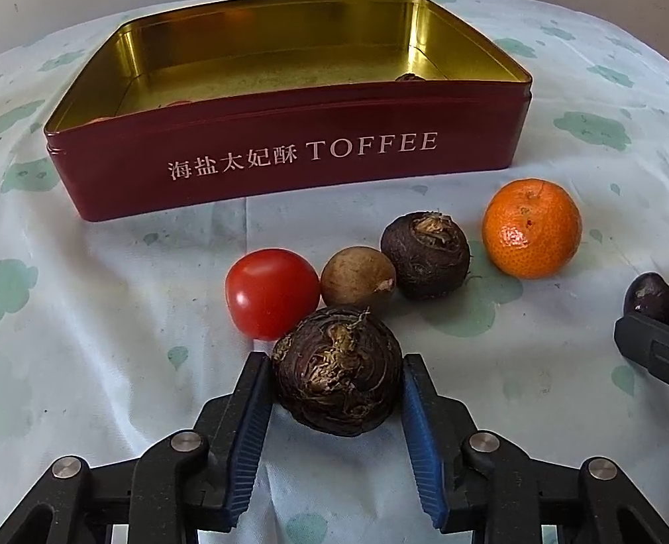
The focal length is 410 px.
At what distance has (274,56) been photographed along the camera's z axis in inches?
11.22

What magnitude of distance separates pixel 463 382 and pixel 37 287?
181 millimetres

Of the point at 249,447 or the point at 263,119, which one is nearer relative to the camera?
the point at 249,447

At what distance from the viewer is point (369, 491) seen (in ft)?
0.350

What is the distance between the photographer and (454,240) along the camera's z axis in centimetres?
14.3

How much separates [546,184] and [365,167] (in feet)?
0.268

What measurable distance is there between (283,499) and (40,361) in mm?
108

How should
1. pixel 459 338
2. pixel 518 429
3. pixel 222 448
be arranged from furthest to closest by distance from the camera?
pixel 459 338
pixel 518 429
pixel 222 448

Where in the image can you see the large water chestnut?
[338,380]

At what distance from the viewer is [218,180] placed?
0.567 feet

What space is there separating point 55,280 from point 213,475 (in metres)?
0.133

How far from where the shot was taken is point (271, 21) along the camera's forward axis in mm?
271

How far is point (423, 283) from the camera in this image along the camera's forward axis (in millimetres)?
139

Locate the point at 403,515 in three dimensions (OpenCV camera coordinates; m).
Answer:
(0.020, 0.071, 0.102)

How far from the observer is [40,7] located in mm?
454

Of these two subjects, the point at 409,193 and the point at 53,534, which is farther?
the point at 409,193

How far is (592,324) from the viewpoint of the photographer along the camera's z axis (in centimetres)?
14.1

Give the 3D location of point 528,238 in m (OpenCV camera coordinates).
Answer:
(0.070, -0.012, 0.135)
